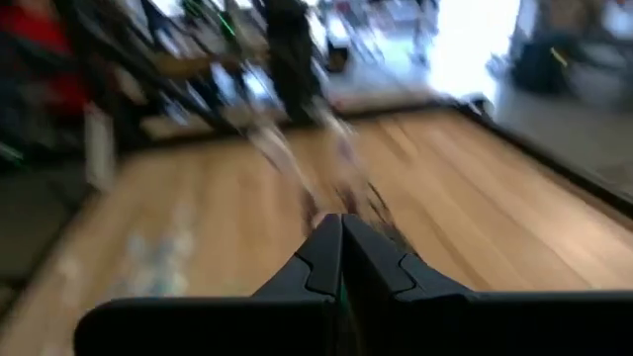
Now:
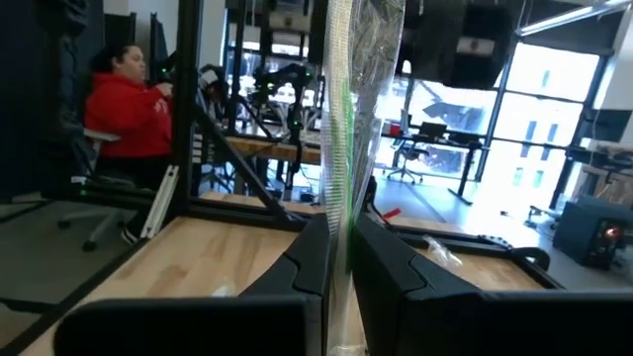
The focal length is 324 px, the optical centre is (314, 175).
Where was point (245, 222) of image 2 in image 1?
[195, 144]
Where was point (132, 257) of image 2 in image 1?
[90, 208]
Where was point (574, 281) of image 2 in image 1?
[528, 112]
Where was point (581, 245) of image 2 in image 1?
[533, 77]
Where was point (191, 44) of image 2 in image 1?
out of view
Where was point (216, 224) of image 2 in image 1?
[166, 154]
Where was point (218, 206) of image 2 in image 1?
[162, 135]
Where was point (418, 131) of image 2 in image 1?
out of view
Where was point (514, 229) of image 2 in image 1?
[473, 78]
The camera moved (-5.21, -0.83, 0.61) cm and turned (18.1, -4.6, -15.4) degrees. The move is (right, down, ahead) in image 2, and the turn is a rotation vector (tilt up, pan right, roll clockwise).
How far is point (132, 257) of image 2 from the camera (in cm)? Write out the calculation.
Match in image 1: (90, 208)
Lens distortion: small
Corrected for the turn = (90, 208) rotated by (-18.1, 4.6, 15.4) degrees = (101, 252)
Parallax in x = 101 - 132 = -31 px
Pixels from centre = 101 - 314 = -213 px
Depth = (focal length · move right - pixels from centre · move ahead) / parallax = (324 · (-5.21) - (-213) · 0.61) / (-31) = (-1688.04 - (-129.93)) / (-31) = -1558.11 / (-31) = 50.3 cm
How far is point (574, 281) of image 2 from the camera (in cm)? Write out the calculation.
Match in image 1: (528, 112)
Lens distortion: small
Corrected for the turn = (528, 112) rotated by (-18.1, 4.6, 15.4) degrees = (567, 281)
Parallax in x = 567 - 574 = -7 px, too small to triangulate
Depth ≈ 240.5 cm
